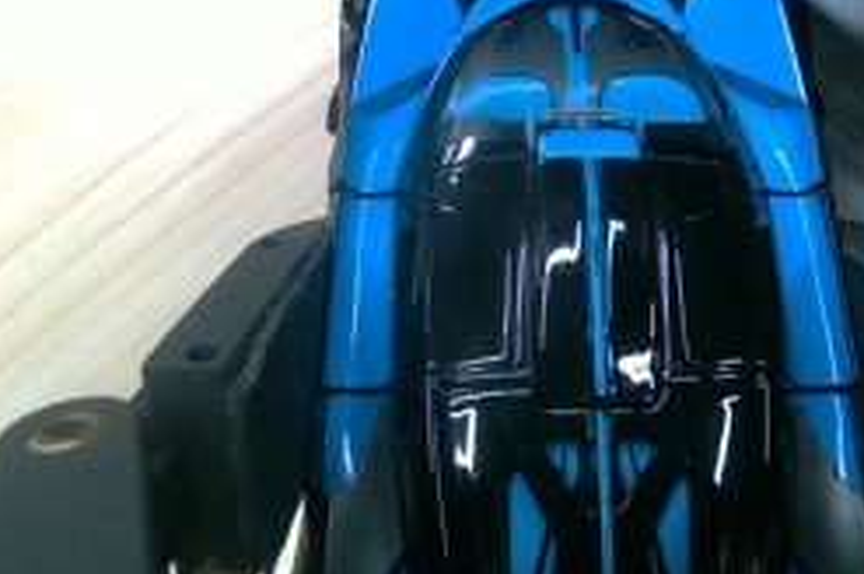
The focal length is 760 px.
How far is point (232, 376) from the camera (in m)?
0.07
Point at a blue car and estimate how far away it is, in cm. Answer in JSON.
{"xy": [592, 477], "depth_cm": 7.3}
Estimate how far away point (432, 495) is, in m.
0.07
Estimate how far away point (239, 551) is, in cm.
6.7
